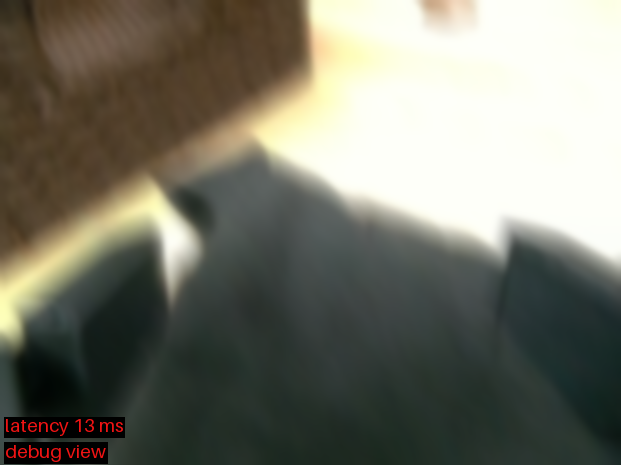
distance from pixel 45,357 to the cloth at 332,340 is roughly 8.1 centimeters
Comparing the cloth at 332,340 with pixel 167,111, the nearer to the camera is the cloth at 332,340.
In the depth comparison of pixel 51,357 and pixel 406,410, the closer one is pixel 51,357.
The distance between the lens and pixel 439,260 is 14.8 centimeters.
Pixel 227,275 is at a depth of 12.2 centimeters.
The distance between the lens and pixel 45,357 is 6.2 centimeters.
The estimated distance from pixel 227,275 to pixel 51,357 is 6.2 centimeters.
